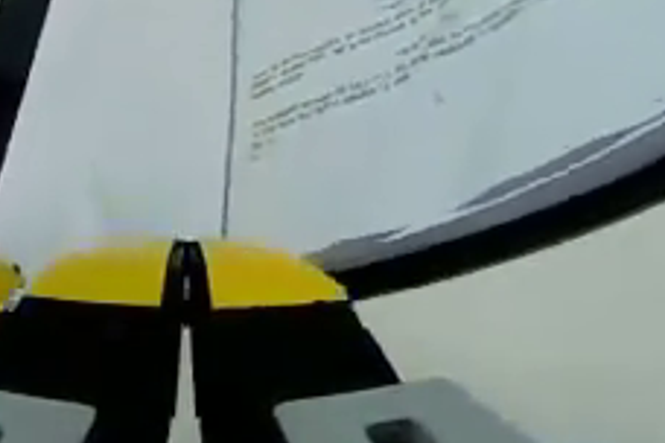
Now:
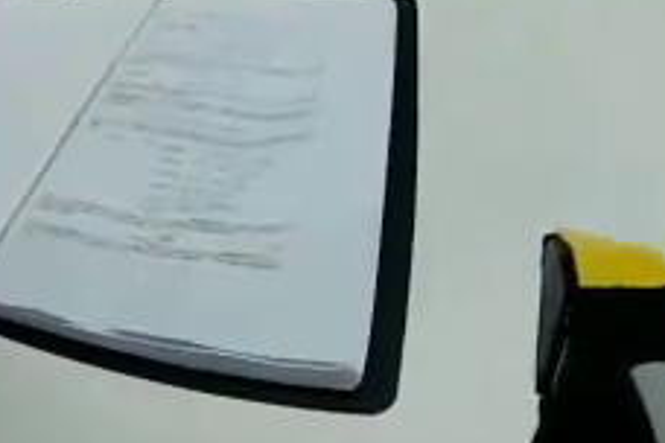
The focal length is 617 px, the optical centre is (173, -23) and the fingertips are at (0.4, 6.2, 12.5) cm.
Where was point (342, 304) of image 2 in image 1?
out of view
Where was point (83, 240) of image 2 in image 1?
[340, 101]
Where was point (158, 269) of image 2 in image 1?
[474, 63]
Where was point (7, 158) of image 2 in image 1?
[186, 78]
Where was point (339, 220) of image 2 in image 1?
out of view
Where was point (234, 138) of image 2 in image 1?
out of view
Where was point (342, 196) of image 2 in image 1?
out of view
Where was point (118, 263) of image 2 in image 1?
[412, 95]
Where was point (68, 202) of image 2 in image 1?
[289, 64]
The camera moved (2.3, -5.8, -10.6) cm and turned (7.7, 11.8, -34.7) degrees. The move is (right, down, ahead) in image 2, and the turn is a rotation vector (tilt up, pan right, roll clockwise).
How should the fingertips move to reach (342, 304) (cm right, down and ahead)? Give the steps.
In image 1: out of view, so can't triangulate
Depth by eye ≈ 22.4 cm
Right of the camera ≈ 7.0 cm
Down from the camera ≈ 13.6 cm
Offset = (right, down, depth) − fingertips = (7.0, 13.6, 22.4) − (0.4, 6.2, 12.5) = (6.6, 7.4, 9.9) cm
Between the fingers? no
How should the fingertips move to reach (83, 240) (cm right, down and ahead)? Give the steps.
In image 1: (340, 101)
Lens distortion: too large to triangulate
Depth by eye ≈ 27.9 cm
Right of the camera ≈ -4.4 cm
Down from the camera ≈ 12.9 cm
Offset = (right, down, depth) − fingertips = (-4.4, 12.9, 27.9) − (0.4, 6.2, 12.5) = (-4.8, 6.7, 15.4) cm
Between the fingers? no
